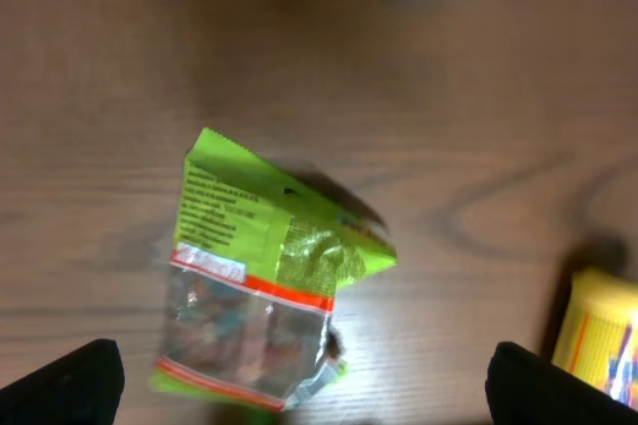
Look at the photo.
Determine the axial distance between the fingertips and the can. In metres, please.
roughly 0.118 metres

In image terms, is the can left of the end effector? Write 1 for yes and 0 for no.
0

